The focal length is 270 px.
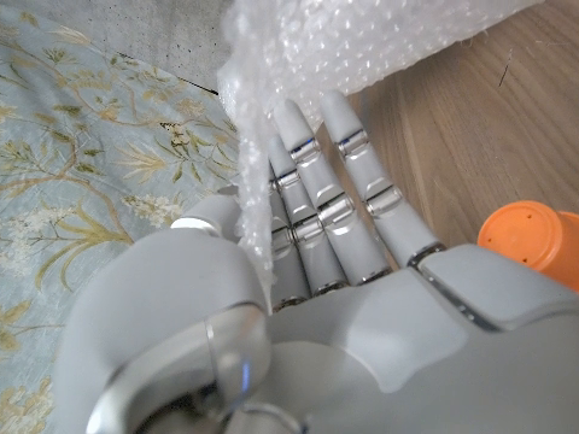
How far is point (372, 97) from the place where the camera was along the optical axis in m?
0.540

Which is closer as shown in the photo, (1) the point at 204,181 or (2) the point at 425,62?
(2) the point at 425,62

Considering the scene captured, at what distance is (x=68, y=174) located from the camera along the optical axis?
1.613 ft

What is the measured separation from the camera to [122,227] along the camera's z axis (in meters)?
0.477

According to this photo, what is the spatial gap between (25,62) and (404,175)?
0.818 meters

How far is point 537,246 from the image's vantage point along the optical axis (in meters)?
0.149

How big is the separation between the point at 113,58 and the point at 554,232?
0.952 m

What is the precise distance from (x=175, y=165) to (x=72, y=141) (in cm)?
18.2

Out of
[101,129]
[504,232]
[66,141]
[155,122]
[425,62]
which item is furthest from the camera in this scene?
[155,122]

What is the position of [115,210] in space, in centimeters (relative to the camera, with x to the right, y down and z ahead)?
(-30.8, -1.0, 48.9)

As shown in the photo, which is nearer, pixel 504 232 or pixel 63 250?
pixel 504 232

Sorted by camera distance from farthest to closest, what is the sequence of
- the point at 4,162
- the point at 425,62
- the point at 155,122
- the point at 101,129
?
the point at 155,122 > the point at 101,129 > the point at 4,162 > the point at 425,62

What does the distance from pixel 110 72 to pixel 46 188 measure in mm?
393

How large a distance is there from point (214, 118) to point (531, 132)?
715 millimetres

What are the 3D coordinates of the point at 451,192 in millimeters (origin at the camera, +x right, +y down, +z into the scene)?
(166, -23, 269)

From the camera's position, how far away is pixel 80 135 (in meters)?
0.558

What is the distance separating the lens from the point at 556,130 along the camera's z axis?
0.196 m

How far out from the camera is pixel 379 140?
17.79 inches

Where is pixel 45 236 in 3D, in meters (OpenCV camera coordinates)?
(-0.367, 0.028, 0.418)

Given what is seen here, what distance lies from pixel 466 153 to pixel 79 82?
2.643ft

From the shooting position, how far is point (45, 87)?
59.8 cm

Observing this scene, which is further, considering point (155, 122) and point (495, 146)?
point (155, 122)

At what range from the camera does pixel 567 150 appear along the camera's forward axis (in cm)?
18.5
